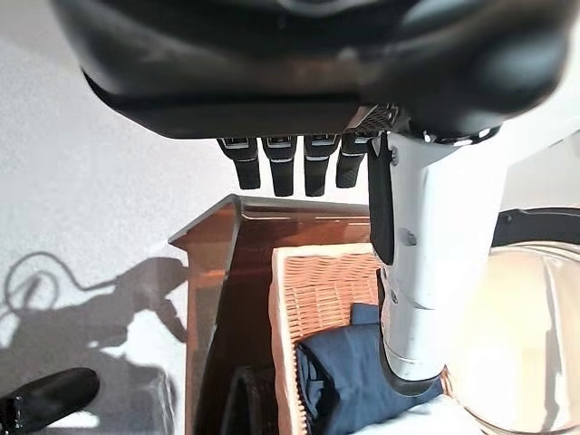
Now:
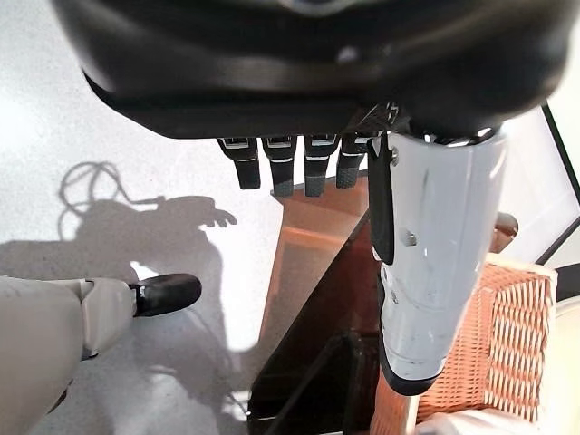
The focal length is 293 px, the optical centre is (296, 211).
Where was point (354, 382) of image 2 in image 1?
[255, 424]
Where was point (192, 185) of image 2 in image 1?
[67, 258]
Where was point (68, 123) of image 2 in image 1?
out of view
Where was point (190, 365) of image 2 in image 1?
out of view
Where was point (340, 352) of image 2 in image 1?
[240, 395]
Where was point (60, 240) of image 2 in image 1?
out of view
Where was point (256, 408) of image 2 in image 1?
out of view
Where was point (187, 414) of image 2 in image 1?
out of view
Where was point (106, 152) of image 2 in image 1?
out of view
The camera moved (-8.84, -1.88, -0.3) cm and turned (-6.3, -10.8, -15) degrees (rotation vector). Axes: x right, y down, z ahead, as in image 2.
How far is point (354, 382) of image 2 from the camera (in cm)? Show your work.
Same point in image 1: (255, 424)
Lens distortion: small
Without the rotation = (255, 424) rotated by (6.3, 10.8, 15) degrees = (266, 365)
Parallax in x = 266 − 354 = -88 px
Pixels from centre = 266 − 296 = -30 px
Depth = (focal length × move right − pixels from centre × move ahead) ÷ parallax = (293 × (-8.84) − (-30) × (-0.3)) ÷ (-88) = (-2590.12 − 9) ÷ (-88) = -2599.12 ÷ (-88) = 29.5 cm
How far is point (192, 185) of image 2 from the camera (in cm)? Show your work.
Same point in image 1: (67, 258)
Lens distortion: small
Without the rotation = (67, 258) rotated by (6.3, 10.8, 15) degrees = (145, 175)
Parallax in x = 145 − 192 = -47 px
Pixels from centre = 145 − 296 = -151 px
Depth = (focal length × move right − pixels from centre × move ahead) ÷ parallax = (293 × (-8.84) − (-151) × (-0.3)) ÷ (-47) = (-2590.12 − 45.3) ÷ (-47) = -2635.42 ÷ (-47) = 56.1 cm
